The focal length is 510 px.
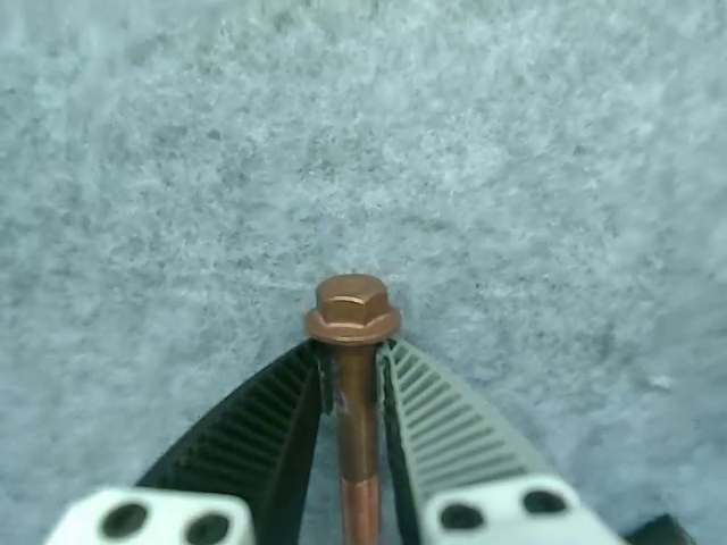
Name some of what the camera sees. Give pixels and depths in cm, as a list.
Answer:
- copper bolt (353, 310): 10.9 cm

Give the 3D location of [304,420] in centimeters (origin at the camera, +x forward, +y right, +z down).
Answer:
(10.5, -1.2, 3.0)

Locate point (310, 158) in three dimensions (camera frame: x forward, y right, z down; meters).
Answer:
(0.122, -0.013, -0.027)

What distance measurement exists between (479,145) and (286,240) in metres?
0.052

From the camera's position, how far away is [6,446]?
0.476 feet

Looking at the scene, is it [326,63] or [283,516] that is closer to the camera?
[283,516]

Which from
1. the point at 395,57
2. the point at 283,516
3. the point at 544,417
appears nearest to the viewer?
the point at 283,516

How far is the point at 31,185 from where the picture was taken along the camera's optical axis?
127mm

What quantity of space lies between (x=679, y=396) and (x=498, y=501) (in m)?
0.087

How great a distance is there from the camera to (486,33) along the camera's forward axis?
11.4 centimetres

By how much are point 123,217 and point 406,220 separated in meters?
0.070

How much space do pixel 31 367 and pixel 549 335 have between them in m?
0.138

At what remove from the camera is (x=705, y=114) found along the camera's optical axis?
117mm

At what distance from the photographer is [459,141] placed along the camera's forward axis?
12.0cm

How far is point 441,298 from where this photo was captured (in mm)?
129

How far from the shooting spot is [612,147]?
119 millimetres

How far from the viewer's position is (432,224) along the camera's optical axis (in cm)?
12.5

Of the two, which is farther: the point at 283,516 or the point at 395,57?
the point at 395,57
